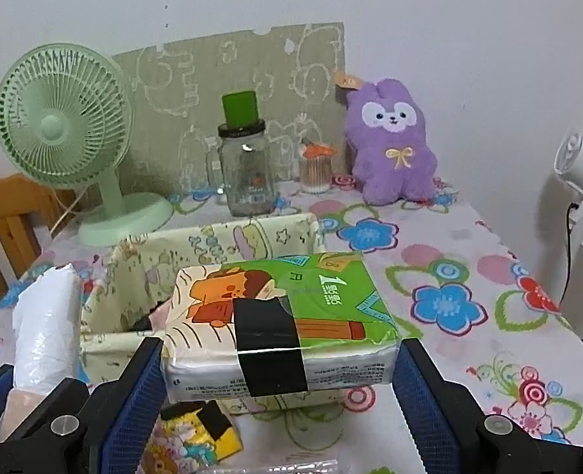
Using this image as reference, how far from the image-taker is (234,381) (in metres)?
0.107

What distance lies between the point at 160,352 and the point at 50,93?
475mm

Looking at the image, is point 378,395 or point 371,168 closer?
point 378,395

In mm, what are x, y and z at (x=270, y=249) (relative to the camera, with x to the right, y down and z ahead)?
(-20, 12, 382)

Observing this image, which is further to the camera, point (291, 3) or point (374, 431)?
point (291, 3)

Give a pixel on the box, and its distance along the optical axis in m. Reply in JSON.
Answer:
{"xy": [219, 238], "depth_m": 0.377}

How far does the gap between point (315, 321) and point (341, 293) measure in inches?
0.62

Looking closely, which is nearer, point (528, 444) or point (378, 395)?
point (528, 444)

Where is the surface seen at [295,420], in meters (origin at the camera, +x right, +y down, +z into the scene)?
(0.003, 0.142, 0.288)

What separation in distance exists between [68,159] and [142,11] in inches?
12.15

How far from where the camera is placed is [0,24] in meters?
0.547

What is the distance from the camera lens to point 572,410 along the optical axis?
0.800 ft

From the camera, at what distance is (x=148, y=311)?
0.383m

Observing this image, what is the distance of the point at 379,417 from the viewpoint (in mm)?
281

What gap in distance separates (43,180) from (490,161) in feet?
2.656

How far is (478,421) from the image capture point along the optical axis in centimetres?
7.4

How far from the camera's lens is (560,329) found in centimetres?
32.4

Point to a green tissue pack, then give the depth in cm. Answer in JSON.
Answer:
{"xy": [284, 316], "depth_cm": 11.6}

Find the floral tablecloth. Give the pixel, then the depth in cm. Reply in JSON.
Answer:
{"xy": [446, 303], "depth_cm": 38.8}

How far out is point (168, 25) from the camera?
1.959 ft

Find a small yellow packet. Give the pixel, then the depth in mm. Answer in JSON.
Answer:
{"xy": [187, 439], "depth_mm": 243}
